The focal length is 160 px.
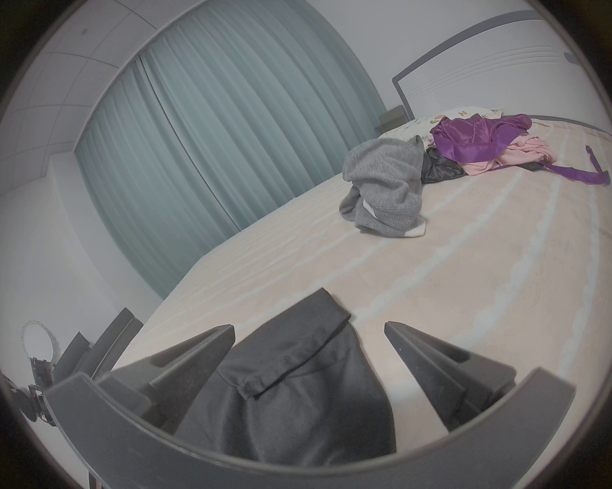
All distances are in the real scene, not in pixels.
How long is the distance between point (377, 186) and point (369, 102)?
155.2 centimetres

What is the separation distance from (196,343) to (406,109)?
152.9cm

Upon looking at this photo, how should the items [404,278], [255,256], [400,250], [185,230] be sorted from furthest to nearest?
1. [185,230]
2. [255,256]
3. [400,250]
4. [404,278]

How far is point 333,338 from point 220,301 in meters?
0.291

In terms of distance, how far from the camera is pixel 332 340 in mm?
129

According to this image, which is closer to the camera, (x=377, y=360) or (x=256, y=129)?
(x=377, y=360)

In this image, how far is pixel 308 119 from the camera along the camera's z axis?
1.125 m

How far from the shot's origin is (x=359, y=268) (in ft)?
0.651

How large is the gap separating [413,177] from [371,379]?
30.5 cm

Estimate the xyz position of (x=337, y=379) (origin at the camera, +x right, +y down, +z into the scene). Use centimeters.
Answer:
(2.4, 10.0, 10.1)

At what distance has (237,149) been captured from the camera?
1172 mm

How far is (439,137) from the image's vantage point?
253 mm

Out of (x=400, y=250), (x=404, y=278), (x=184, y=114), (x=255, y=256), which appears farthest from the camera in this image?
(x=184, y=114)

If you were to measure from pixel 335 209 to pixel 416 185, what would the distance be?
8.32 inches

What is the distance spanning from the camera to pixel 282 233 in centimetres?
50.8

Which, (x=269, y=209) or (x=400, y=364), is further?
(x=269, y=209)

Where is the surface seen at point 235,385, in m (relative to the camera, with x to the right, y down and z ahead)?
(-0.073, 0.146, 0.131)

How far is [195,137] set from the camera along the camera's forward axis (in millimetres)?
1081

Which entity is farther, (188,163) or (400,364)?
(188,163)

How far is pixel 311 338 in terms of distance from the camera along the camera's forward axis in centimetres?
14.1

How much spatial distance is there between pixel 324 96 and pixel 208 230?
1557 millimetres

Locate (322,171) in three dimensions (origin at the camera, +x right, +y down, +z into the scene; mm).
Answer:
(140, -610, 1307)

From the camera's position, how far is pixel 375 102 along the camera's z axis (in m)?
1.114
